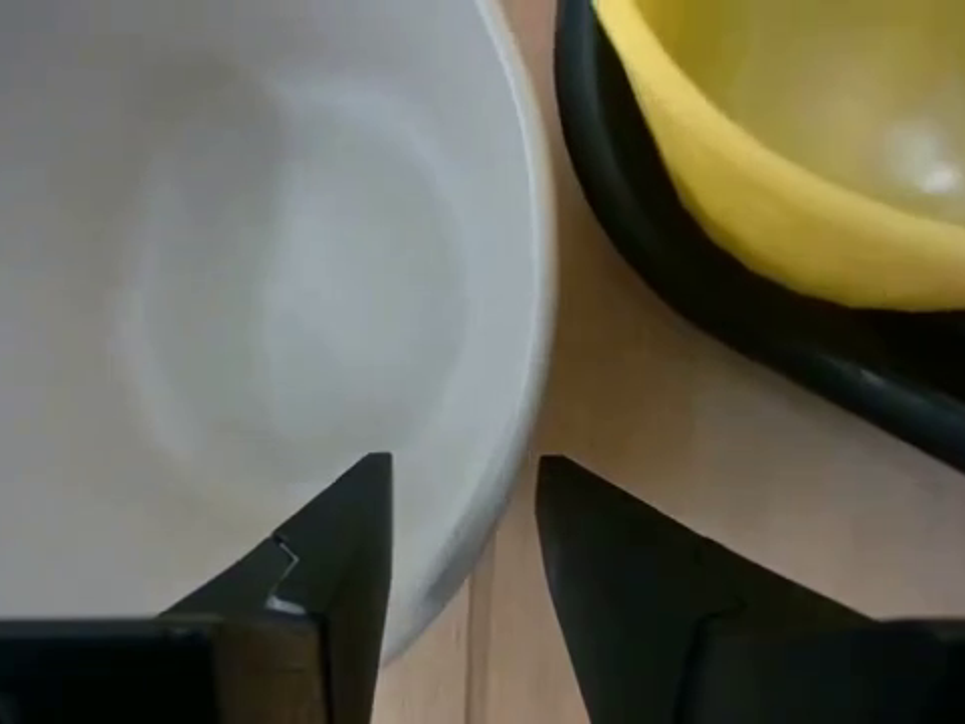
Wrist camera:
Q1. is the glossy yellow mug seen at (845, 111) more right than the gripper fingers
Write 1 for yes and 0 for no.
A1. 1

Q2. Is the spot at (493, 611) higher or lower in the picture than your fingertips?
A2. Lower.

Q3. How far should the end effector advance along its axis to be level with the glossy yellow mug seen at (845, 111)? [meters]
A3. 0.052m.

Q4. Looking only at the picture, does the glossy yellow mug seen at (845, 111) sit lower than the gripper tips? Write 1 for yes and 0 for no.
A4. 0.

